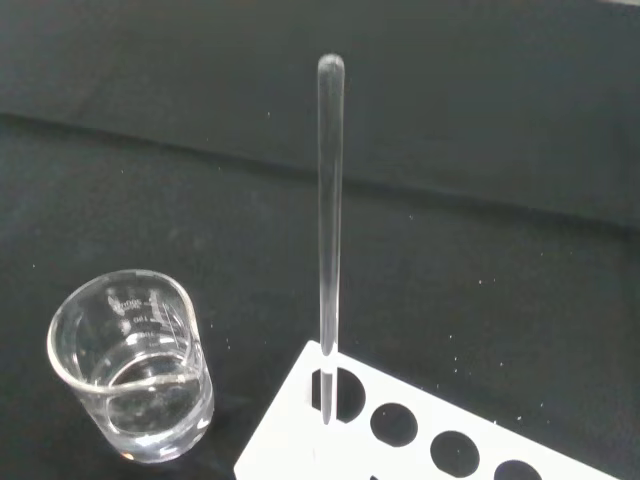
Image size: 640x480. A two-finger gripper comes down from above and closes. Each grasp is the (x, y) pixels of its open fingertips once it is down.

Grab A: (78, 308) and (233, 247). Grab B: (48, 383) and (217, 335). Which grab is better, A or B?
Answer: B

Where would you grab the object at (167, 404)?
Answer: [[45, 399], [217, 319]]

